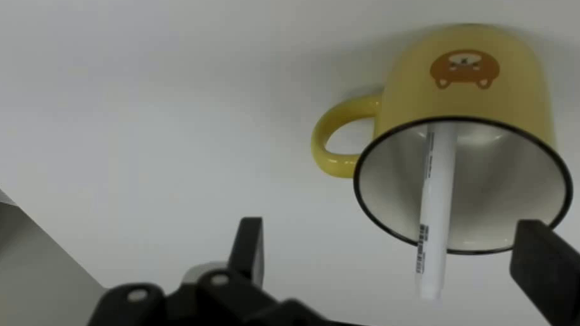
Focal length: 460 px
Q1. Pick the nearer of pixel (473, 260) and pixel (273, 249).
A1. Pixel (473, 260)

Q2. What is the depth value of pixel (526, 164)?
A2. 227 mm

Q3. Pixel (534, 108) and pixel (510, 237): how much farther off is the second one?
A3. 41 mm

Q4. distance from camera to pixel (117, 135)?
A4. 398 mm

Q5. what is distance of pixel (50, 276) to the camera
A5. 1079 mm

